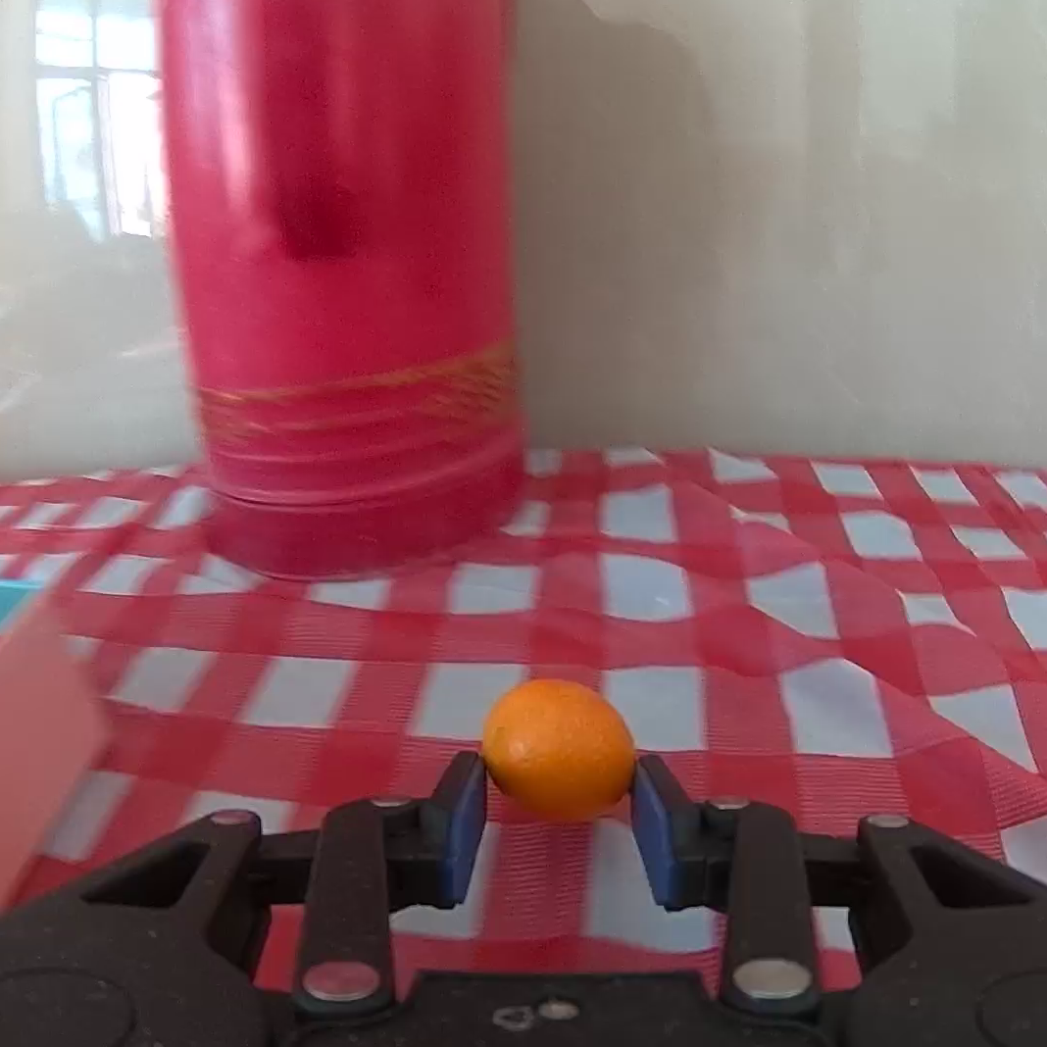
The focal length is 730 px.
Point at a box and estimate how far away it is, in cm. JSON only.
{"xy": [19, 740], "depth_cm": 15.5}
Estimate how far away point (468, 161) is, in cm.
23.3
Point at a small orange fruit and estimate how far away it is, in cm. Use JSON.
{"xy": [558, 749], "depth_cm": 12.7}
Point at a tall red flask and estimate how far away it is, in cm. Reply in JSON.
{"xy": [334, 73], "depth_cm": 18.0}
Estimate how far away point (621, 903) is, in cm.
15.8
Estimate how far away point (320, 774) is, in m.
0.194
